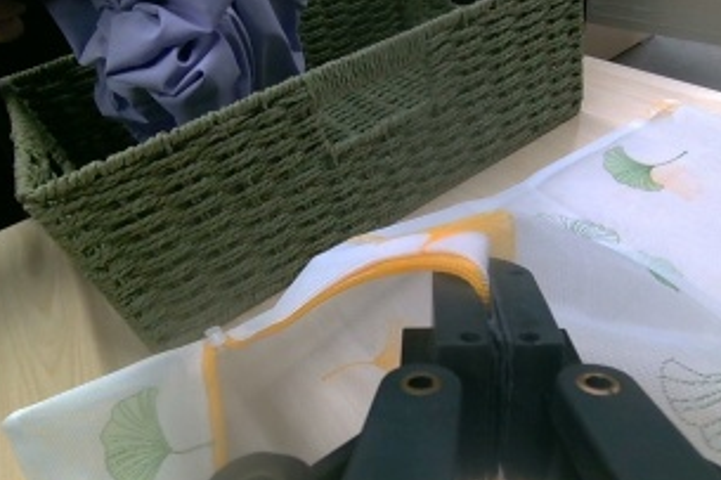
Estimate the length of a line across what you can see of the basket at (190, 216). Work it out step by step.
Physical size ≈ 37.3 cm
Edge pixels: (42, 223), (579, 73)
Size in pixels = √((579 - 42)² + (223 - 73)²) = 558 px
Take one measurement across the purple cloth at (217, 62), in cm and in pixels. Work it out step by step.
Physical size ≈ 14.8 cm
Edge pixels: (81, 62), (301, 62)
Size in pixels = 301 - 81 = 220 px
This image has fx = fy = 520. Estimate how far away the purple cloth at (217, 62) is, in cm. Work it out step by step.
Distance = focal length · physical size / size in pixels = 520 · 14.8 / 220 = 35.0 cm
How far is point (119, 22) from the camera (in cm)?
32.8
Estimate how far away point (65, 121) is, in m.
0.435
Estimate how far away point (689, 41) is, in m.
1.548
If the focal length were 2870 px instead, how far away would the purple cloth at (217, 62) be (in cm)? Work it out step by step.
Distance = focal length · physical size / size in pixels = 2870 · 14.8 / 220 = 193.1 cm
